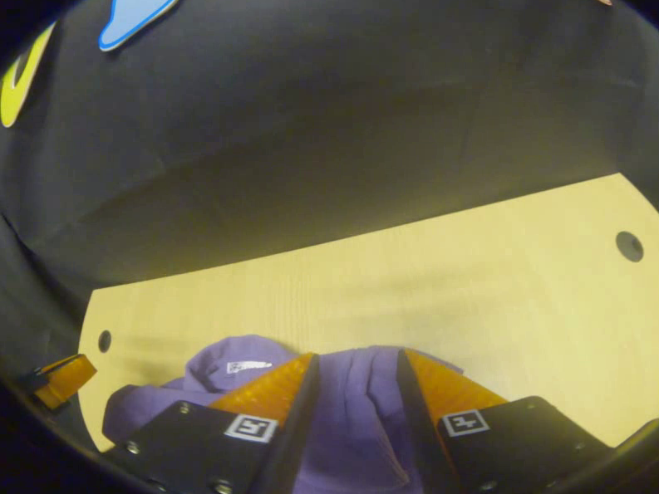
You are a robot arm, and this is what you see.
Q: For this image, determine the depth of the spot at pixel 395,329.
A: About 0.251 meters.
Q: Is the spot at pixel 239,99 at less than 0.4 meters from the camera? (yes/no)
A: Yes.
